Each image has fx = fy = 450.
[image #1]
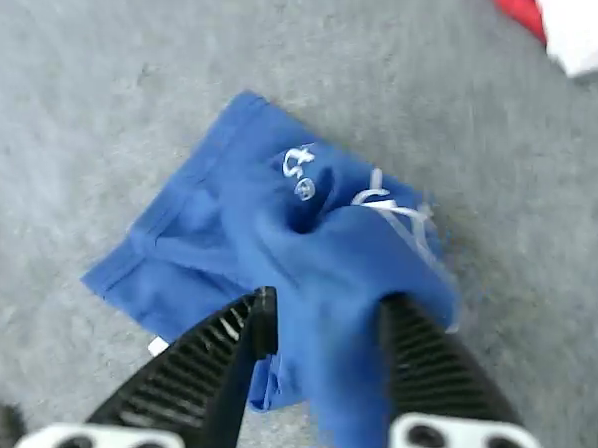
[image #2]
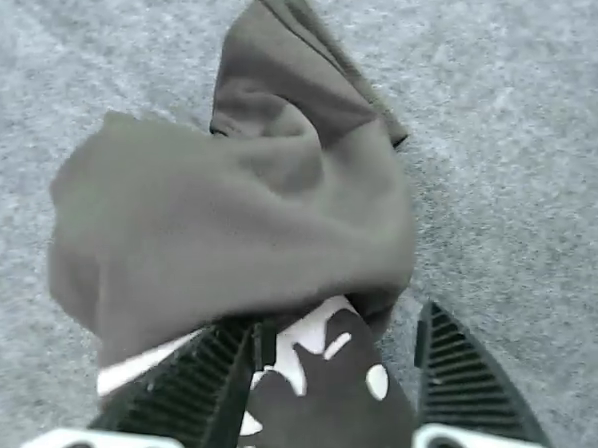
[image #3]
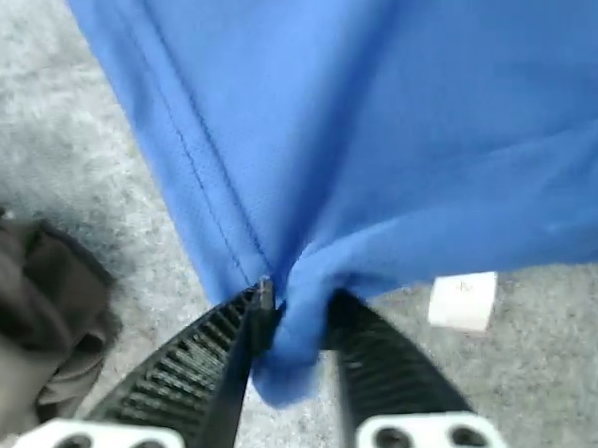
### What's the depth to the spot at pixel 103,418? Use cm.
7.9cm

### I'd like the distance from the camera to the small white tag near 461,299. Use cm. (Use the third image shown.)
14.0cm

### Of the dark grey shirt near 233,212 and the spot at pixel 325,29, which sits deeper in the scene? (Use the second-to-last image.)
the spot at pixel 325,29

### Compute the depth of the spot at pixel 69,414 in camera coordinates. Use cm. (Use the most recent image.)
17.2cm

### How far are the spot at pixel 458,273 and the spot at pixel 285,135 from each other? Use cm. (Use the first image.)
13.3cm

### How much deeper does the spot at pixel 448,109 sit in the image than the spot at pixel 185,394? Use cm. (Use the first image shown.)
20.1cm

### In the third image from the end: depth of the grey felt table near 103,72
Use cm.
32.0cm

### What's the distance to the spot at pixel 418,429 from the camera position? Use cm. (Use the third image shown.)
7.5cm

